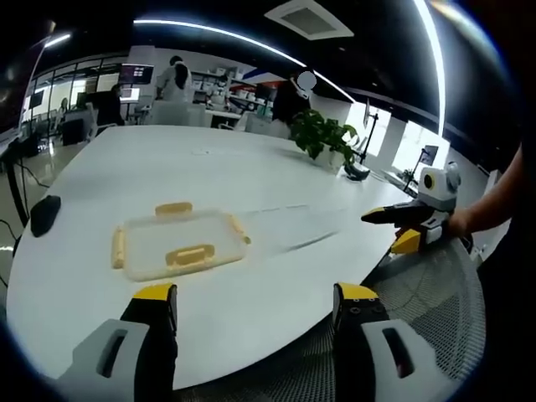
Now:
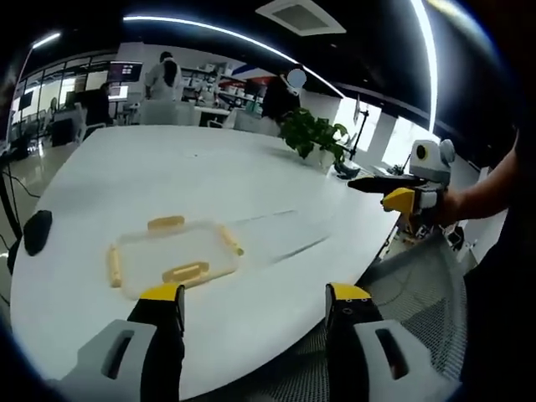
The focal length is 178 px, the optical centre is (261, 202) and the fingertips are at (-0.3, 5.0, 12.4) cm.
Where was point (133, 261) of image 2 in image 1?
[138, 244]
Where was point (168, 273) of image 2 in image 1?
[172, 254]
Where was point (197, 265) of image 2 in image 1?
[202, 247]
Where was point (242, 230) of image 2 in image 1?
[251, 221]
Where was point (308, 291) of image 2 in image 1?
[316, 283]
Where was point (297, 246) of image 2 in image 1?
[306, 239]
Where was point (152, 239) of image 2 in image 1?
[159, 224]
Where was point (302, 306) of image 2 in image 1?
[310, 298]
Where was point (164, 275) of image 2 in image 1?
[168, 256]
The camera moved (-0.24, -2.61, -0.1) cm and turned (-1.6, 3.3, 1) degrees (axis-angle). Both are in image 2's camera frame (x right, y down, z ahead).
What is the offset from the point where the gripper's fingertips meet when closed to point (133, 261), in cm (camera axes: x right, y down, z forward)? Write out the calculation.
Same point in image 1: (138, 244)
Lens distortion: too large to triangulate
Depth by eye ≈ 18.8 cm
Right of the camera ≈ -17.7 cm
Down from the camera ≈ 8.2 cm
Offset = (right, down, depth) − fingertips = (-17.7, 8.2, 18.8) − (-0.3, 5.0, 12.4) = (-17.4, 3.2, 6.4) cm
Would closing now pinch that exact spot? no
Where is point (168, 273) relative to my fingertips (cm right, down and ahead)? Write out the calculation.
Same point in image 1: (172, 254)
Lens distortion: too large to triangulate
Depth by eye ≈ 17.0 cm
Right of the camera ≈ -10.5 cm
Down from the camera ≈ 8.0 cm
Offset = (right, down, depth) − fingertips = (-10.5, 8.0, 17.0) − (-0.3, 5.0, 12.4) = (-10.2, 3.0, 4.6) cm
Would closing now pinch that exact spot? no
